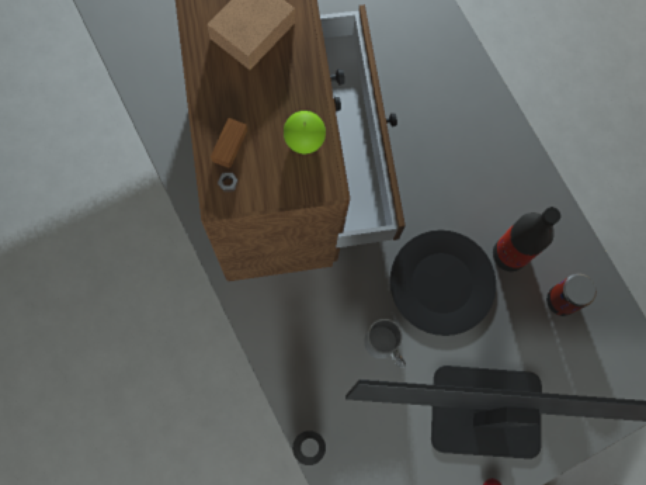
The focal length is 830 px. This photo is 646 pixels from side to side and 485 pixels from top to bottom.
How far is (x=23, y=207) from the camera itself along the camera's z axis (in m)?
2.543

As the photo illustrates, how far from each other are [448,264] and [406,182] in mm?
200

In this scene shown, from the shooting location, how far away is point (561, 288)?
1610 millimetres

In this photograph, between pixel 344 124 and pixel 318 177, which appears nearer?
pixel 318 177

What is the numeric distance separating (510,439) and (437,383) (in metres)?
0.179

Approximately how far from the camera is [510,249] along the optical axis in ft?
5.260

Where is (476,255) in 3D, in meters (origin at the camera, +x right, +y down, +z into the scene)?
(0.321, 0.026, 1.715)

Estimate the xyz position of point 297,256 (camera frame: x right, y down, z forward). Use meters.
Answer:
(-0.049, 0.027, 1.574)

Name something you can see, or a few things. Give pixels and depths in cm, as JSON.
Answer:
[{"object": "monitor", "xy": [520, 440], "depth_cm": 162.9}, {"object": "mug", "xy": [385, 340], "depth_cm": 167.5}, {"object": "plate", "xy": [443, 283], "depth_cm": 170.7}, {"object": "block", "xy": [229, 142], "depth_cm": 126.3}]

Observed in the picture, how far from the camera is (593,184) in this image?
8.576ft

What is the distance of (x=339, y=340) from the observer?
167.7 centimetres

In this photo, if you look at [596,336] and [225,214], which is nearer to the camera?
[225,214]

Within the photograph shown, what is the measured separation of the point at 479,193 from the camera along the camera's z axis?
1.761 m

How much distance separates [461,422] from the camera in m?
1.634

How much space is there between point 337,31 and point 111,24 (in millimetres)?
516

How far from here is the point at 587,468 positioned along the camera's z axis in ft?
7.878

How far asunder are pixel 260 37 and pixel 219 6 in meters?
0.115

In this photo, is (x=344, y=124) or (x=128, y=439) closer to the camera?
(x=344, y=124)
